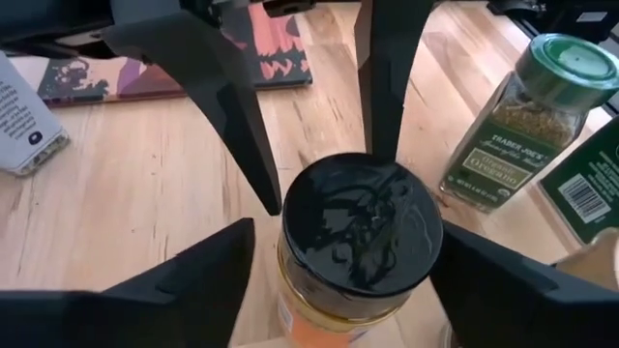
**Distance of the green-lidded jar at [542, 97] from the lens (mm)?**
Somewhere near 150 mm.

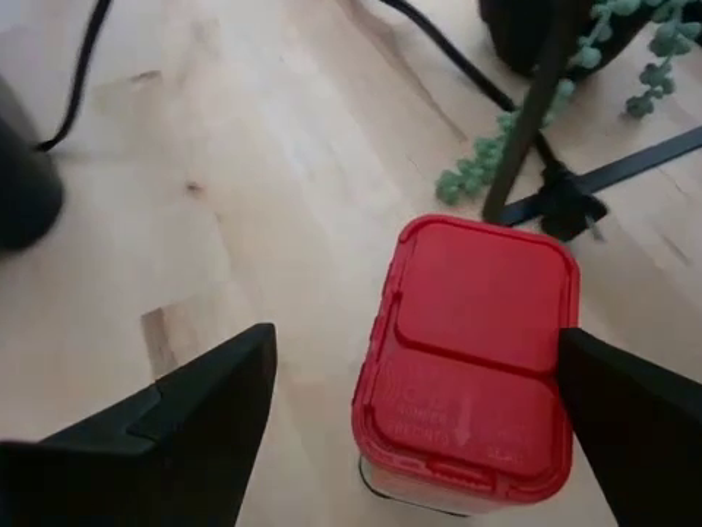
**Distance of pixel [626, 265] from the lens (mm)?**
Somewhere near 205 mm.

